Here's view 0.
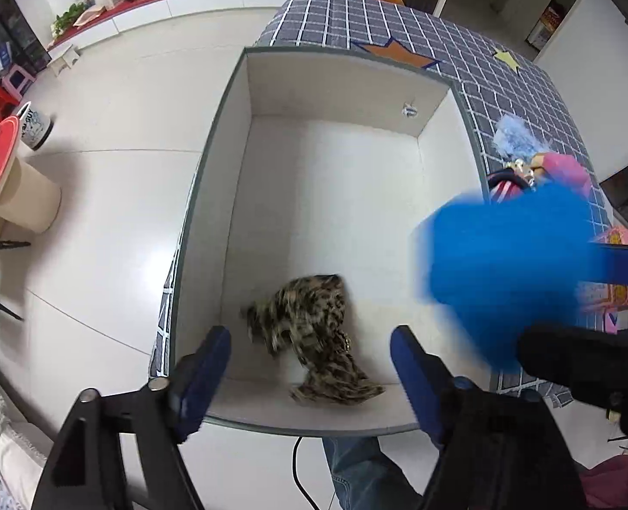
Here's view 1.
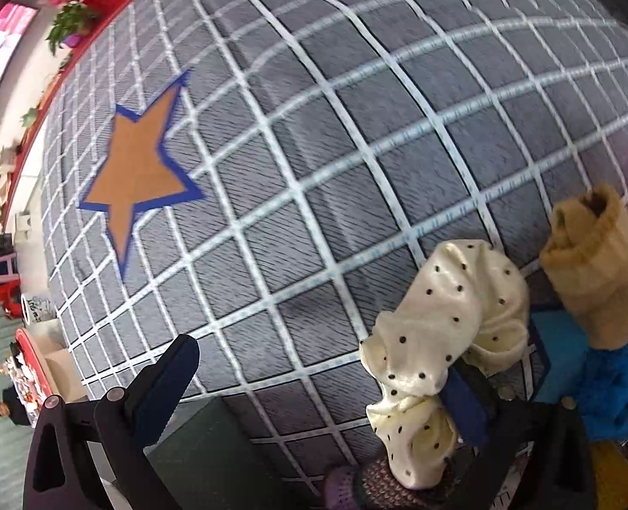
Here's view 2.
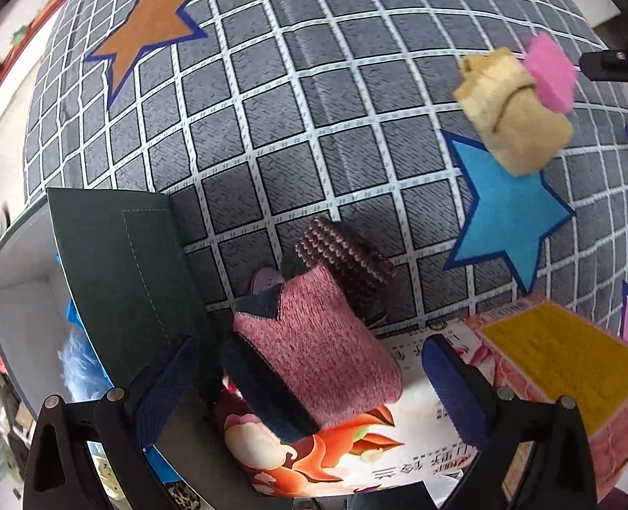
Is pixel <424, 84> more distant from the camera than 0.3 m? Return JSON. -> {"result": false}
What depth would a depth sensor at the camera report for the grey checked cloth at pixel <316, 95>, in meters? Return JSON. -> {"result_m": 0.183}
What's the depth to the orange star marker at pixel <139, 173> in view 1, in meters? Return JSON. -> {"result_m": 0.144}
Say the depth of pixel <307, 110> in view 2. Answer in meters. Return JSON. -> {"result_m": 0.187}
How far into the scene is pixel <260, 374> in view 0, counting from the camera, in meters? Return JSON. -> {"result_m": 0.208}
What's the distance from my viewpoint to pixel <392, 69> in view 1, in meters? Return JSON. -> {"result_m": 0.102}
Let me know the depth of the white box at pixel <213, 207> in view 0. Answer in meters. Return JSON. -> {"result_m": 0.178}
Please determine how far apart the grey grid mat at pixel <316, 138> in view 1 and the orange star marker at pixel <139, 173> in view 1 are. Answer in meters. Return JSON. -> {"result_m": 0.121}
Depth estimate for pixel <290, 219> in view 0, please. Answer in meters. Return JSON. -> {"result_m": 0.244}
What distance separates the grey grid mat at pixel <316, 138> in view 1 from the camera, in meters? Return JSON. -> {"result_m": 0.115}
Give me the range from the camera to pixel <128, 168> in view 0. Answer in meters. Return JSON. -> {"result_m": 0.839}
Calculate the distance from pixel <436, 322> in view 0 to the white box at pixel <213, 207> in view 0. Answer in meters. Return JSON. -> {"result_m": 0.216}
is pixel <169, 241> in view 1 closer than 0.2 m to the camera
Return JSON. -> {"result": true}
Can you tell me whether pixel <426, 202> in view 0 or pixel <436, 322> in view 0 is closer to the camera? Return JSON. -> {"result": "pixel <436, 322> in view 0"}
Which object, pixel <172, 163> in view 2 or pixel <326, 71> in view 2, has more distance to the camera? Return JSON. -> {"result": "pixel <172, 163> in view 2"}
